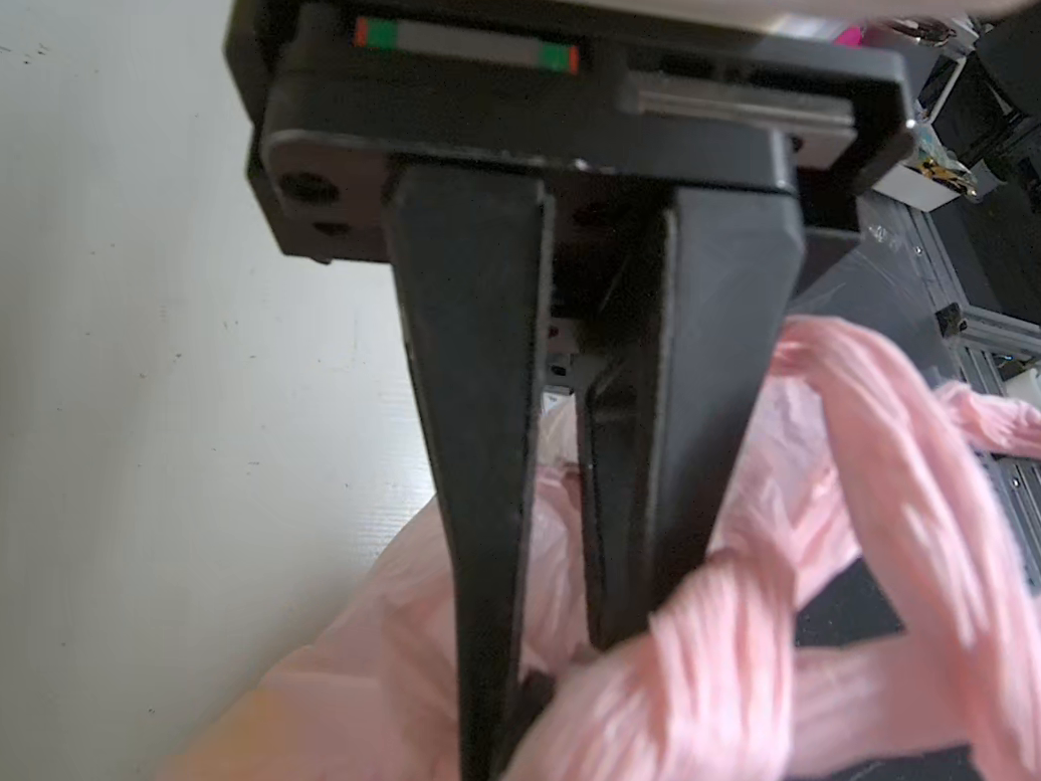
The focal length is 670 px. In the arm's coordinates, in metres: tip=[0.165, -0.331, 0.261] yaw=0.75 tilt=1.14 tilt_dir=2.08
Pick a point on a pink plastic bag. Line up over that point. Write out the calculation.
Pink plastic bag: at (629, 770)
Where the gripper would land: (564, 717)
Offset right in the picture ≈ -0.006 m (measured parallel to the ground, though from here the point appears right of the landing spot)
Offset up in the picture ≈ -0.008 m
Picture right, in the arm's axes = (cos(yaw), sin(yaw)) = (cos(0.75), sin(0.75)) = (0.732, 0.682)
Picture up, in the arm's axes = (-sin(yaw), cos(yaw)) = (-0.682, 0.732)
Move = offset right × picture right + offset up × picture up = -0.006 × (0.732, 0.682) + (-0.008) × (-0.682, 0.732) = (0.001, -0.010) m
Target = tip + move = (0.165, -0.331) + (0.001, -0.010) = (0.166, -0.341) m
Length of the move = √(0.001² + (-0.010)²) = 0.010 m
Lined up to begin with (within 0.02 m)? 0.010 < 0.02, so yes
